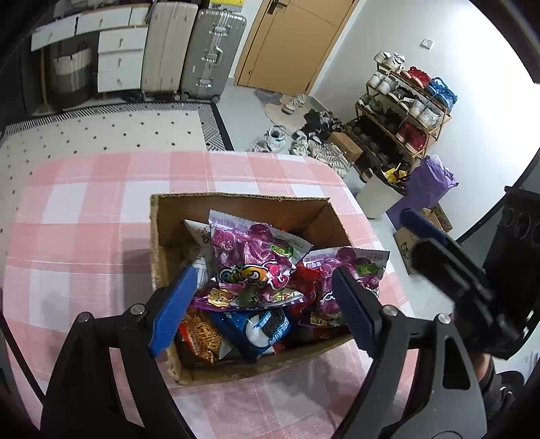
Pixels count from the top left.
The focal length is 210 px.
distance from camera to the spot at pixel (x=346, y=162)? Answer in centimeters. No need to be exact. Just the number. 171
Can you tell how far the cardboard box at (x=236, y=202) is from the camera? Answer in centimeters. No need to be exact. Just the number. 23
